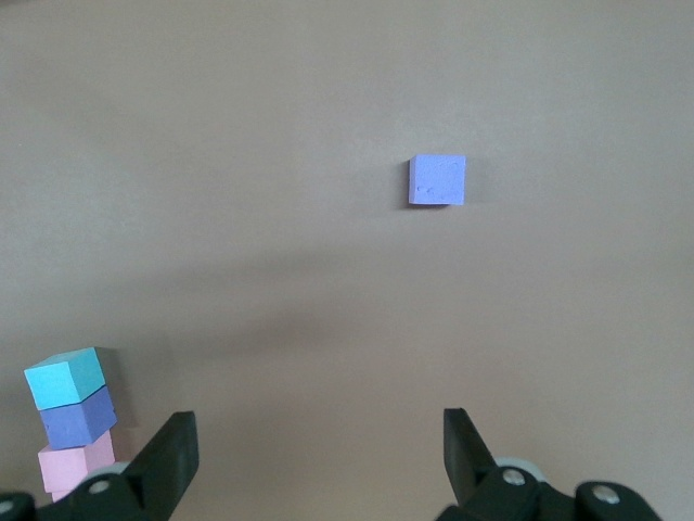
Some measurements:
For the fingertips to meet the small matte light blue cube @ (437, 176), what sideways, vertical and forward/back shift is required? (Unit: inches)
right: 4.7 inches, up: 4.8 inches, forward: 14.2 inches
